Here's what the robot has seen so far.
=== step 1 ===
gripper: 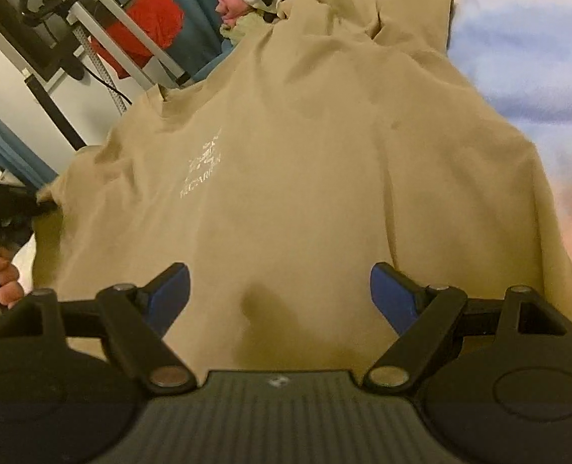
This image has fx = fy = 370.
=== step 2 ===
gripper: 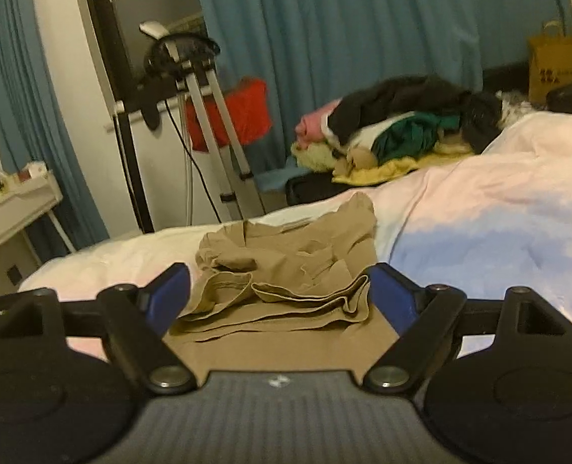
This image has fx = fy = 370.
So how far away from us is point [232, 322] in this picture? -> Around 383 mm.
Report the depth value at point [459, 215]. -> Close to 473 mm.
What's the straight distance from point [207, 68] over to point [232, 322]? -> approx 1017 mm
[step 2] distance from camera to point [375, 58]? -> Approximately 1418 mm.
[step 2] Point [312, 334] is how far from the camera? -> Roughly 345 mm.
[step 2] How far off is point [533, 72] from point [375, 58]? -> They're about 706 mm apart.
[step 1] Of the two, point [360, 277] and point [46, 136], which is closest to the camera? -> Point [360, 277] is closer to the camera.
